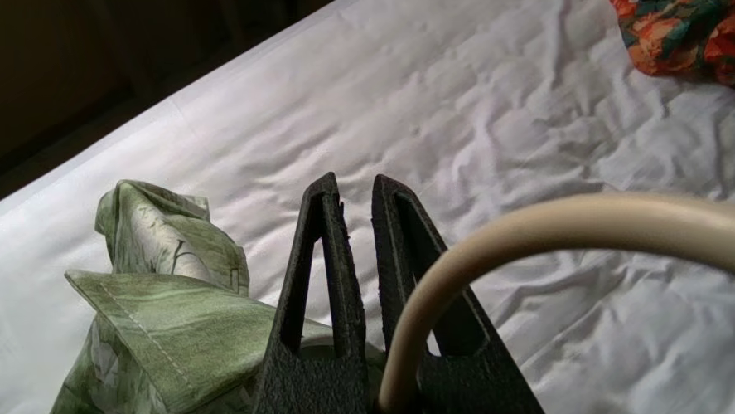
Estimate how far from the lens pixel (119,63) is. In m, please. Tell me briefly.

Seen from the camera, pixel (119,63) lies at a depth of 1.635 meters.

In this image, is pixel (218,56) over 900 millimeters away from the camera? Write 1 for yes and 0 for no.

1

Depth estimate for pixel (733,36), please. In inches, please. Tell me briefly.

The distance between the lens and pixel (733,36) is 26.7 inches.

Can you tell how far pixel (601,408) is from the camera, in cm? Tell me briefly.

The camera is separated from pixel (601,408) by 52.9 centimeters.

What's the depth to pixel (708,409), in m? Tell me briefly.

The distance between the lens and pixel (708,409) is 0.524 meters.

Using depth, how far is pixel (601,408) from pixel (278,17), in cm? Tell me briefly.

Between pixel (601,408) and pixel (278,17), the distance is 162.9 centimeters.

